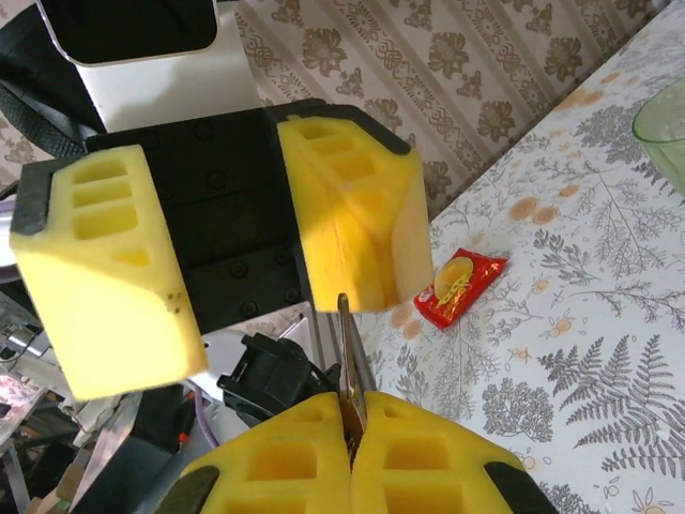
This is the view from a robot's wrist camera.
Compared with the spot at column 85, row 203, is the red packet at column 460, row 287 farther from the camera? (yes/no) yes
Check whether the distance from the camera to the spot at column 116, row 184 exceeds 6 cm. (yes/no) yes
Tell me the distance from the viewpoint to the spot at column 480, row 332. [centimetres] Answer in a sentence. The range from the camera to the spot at column 480, row 332 is 43.1 cm.
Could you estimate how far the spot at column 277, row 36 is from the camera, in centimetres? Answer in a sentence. Measured from the camera, the spot at column 277, row 36 is 60.5 cm away.
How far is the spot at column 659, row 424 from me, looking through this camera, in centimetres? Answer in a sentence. From the viewpoint of this photo, the spot at column 659, row 424 is 26.5 cm away.
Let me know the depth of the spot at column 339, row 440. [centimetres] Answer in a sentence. Along the camera's viewing axis, the spot at column 339, row 440 is 7.0 cm out.
